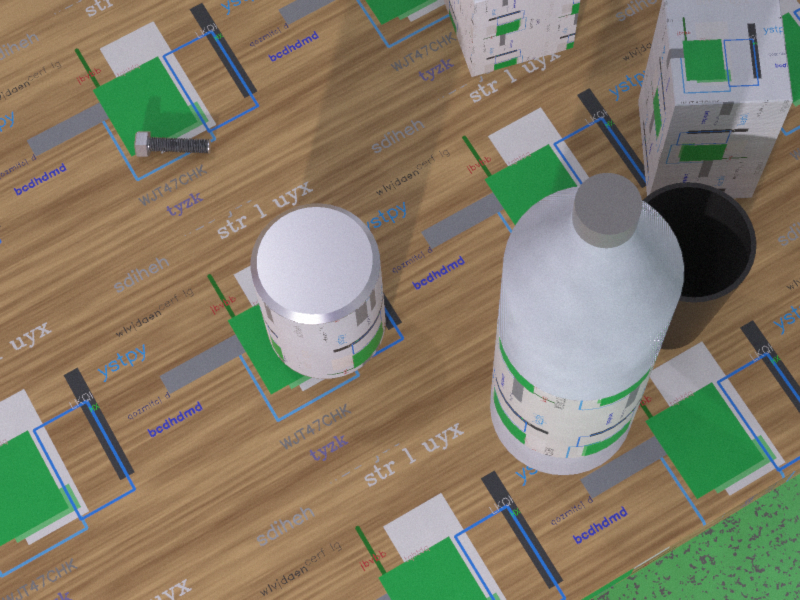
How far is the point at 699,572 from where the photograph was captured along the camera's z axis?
1.615 m

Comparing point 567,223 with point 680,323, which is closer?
point 567,223

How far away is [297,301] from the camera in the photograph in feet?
3.136

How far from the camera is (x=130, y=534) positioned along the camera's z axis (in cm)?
102.4

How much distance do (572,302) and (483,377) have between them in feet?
0.868

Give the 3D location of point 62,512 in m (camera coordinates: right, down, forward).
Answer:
(-0.205, 0.129, 1.029)

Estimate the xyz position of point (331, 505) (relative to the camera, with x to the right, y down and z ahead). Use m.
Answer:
(-0.041, 0.124, 1.027)

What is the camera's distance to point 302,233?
97.0 centimetres

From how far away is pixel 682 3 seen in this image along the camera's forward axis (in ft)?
3.233

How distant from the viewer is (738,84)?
0.966 metres

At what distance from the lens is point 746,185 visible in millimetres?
1072

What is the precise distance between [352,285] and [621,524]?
0.731 ft

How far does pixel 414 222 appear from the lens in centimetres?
109.0

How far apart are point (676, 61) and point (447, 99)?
19.5cm

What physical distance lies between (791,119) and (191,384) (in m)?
0.425

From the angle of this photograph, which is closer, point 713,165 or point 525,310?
point 525,310

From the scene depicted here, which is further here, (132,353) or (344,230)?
(132,353)

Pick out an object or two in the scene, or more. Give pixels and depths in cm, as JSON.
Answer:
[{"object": "box", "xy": [714, 93], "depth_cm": 96.5}, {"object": "bottle", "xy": [581, 323], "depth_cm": 80.1}]
